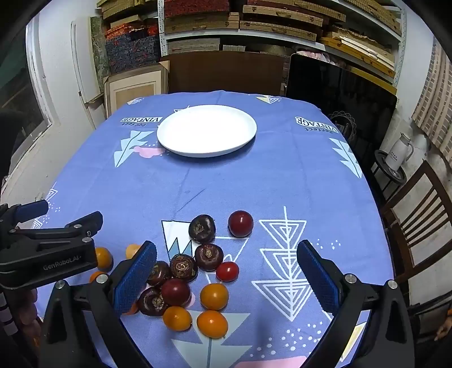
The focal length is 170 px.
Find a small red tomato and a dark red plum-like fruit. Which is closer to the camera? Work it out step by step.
Small red tomato: at (227, 271), depth: about 21.4 cm
Dark red plum-like fruit: at (175, 291), depth: about 18.3 cm
Compare the depths: 18.3 < 21.4
Answer: dark red plum-like fruit
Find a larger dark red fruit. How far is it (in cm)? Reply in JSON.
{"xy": [240, 224], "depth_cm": 25.1}
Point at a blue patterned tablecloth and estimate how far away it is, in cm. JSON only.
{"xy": [282, 181], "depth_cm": 34.1}
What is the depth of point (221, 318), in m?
0.171
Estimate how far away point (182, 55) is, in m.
0.926
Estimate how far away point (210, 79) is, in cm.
105.3
